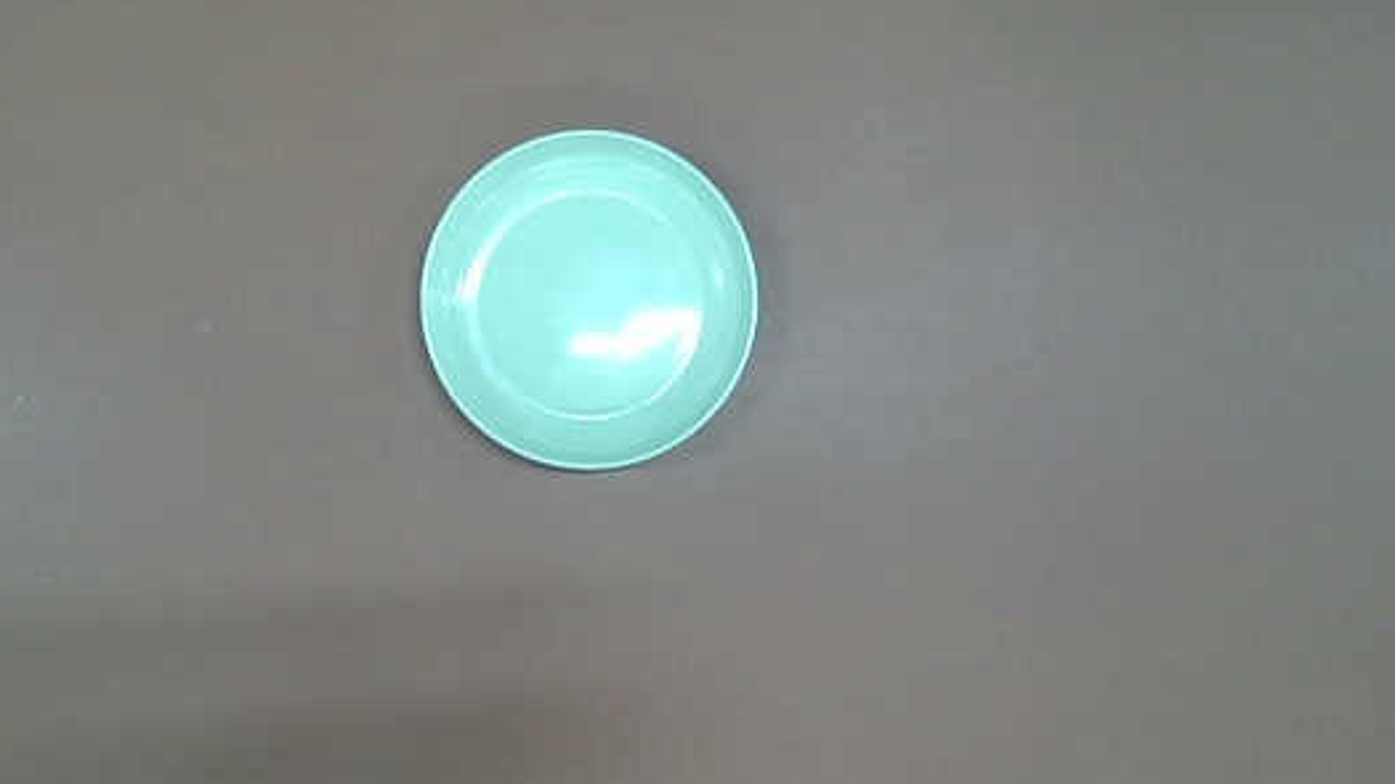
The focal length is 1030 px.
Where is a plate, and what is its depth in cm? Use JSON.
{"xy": [588, 283], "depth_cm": 62.2}
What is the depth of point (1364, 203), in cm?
61.8
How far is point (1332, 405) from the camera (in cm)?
62.5
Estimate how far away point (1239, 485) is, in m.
0.63
